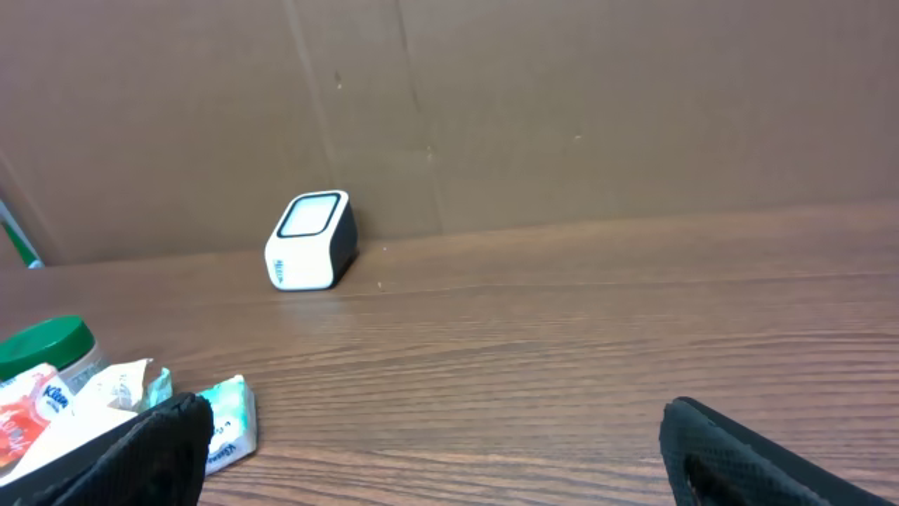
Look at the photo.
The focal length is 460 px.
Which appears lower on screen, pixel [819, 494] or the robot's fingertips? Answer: pixel [819, 494]
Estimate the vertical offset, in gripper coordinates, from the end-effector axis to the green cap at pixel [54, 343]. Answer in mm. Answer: 155 mm down
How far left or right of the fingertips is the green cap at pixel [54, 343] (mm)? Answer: 327 mm to the left
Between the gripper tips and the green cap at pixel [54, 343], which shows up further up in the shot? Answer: the green cap at pixel [54, 343]
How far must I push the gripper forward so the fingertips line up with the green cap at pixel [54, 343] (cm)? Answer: 23.5 cm
